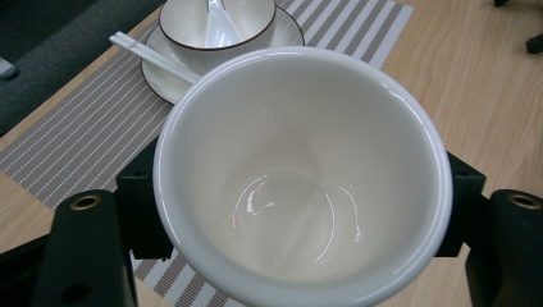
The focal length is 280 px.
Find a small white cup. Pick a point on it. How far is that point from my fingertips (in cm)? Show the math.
Where the fingertips would meet: pixel (283, 141), depth ≈ 10.8 cm
Small white cup: pixel (302, 178), depth ≈ 10.5 cm
Forward = object depth - fingertip depth = 10.5 - 10.8 = -0.3 cm
Right of the fingertips ≈ 0.7 cm
Down from the fingertips ≈ 1.4 cm
Total distance = √(forward² + right² + down²) = √((-0.3)² + 0.7² + 1.4²) = 1.6 cm
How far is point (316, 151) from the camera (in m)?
0.101
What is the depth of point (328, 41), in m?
0.350
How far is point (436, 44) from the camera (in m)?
0.343
